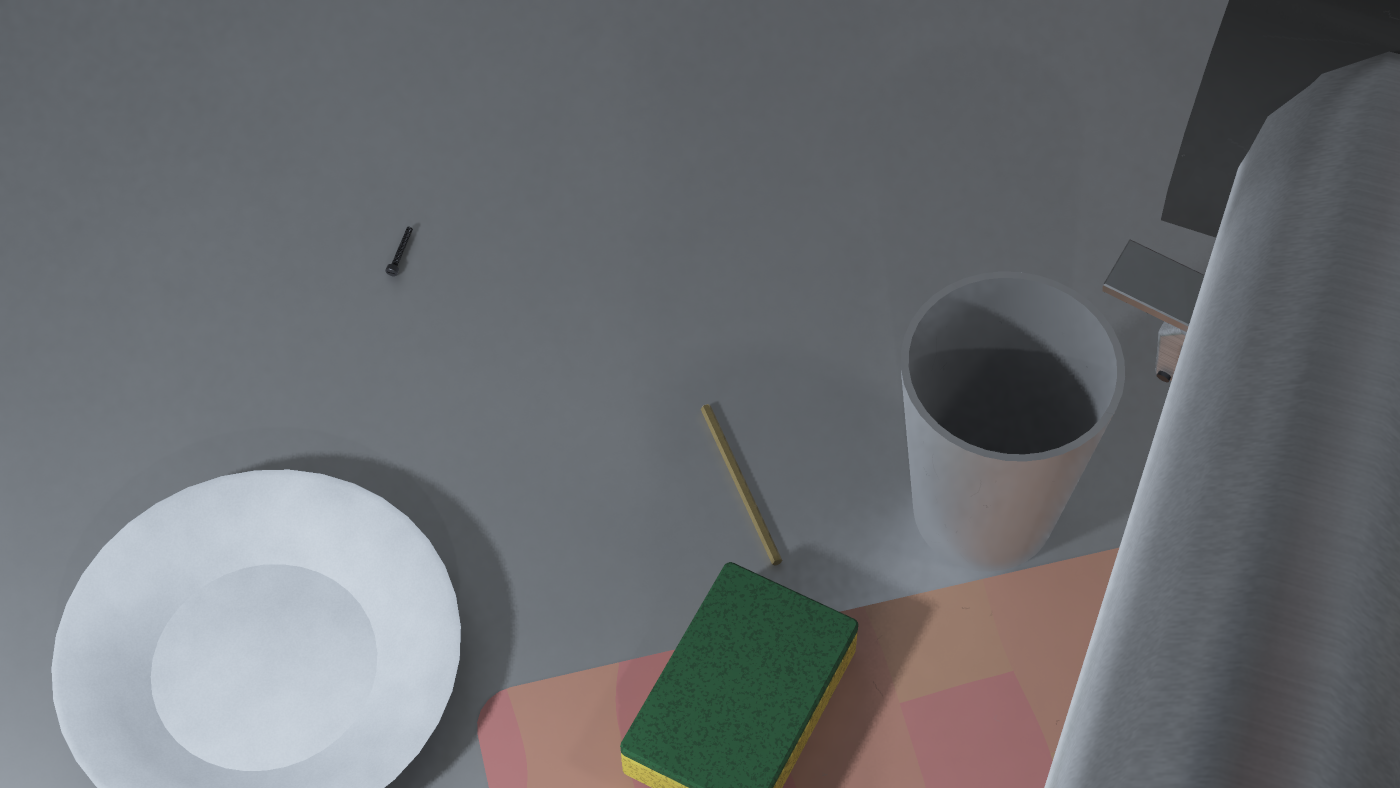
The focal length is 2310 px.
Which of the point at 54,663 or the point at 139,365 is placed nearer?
the point at 54,663

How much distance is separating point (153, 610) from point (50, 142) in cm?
25.6

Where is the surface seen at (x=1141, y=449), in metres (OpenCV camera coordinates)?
(0.187, 0.024, 0.981)

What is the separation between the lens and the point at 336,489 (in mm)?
952

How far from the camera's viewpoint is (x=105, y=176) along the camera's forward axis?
3.481 ft

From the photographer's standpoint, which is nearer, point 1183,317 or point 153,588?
point 1183,317

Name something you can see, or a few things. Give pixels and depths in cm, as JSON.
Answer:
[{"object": "bolt", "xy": [397, 257], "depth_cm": 103.1}]

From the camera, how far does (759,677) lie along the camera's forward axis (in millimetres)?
899

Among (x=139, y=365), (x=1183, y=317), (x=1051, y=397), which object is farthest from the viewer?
(x=139, y=365)

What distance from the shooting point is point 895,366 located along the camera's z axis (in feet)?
3.293

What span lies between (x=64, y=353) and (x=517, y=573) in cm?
23.0

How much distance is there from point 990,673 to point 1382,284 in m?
0.509

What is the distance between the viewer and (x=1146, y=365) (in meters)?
1.003

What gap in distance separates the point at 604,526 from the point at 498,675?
7.9 cm

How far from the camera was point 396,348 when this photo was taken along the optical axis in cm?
101.1

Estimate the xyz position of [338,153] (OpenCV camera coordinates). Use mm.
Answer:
(-167, -111, 1067)

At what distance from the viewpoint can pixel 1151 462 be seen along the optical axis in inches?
16.97

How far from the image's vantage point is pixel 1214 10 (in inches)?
43.52
